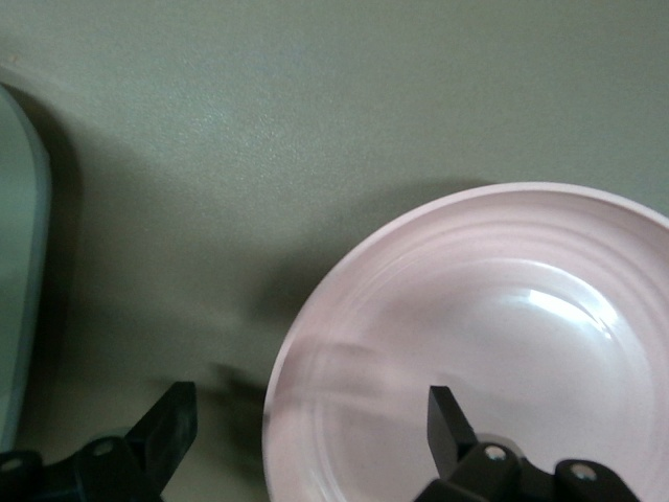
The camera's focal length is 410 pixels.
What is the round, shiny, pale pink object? A plate
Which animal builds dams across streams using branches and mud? Beavers build dams from branches and mud.
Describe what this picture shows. A shiny pale pink plate sits on a plain greyish surface, with the edge of a pale green object at the left and two black gripper fingers at the bottom.
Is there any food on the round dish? No, the dish is empty.
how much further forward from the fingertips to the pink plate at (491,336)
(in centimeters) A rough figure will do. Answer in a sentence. The gripper's remaining advance to be level with the pink plate at (491,336) is 1 cm.
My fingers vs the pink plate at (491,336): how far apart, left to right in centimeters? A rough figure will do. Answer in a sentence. To line the gripper up with the pink plate at (491,336), it needs to move 8 cm right.
